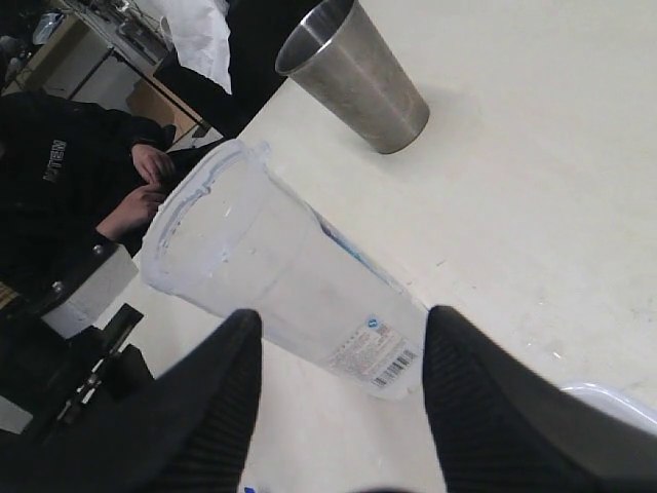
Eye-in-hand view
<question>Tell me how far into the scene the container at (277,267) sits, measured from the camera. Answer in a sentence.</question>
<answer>The container at (277,267) has a depth from the camera of 0.227 m.</answer>
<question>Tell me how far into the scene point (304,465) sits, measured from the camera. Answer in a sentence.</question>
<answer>Point (304,465) has a depth from the camera of 0.327 m.</answer>
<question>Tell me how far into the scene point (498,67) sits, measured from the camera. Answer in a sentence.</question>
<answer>Point (498,67) has a depth from the camera of 0.420 m.</answer>
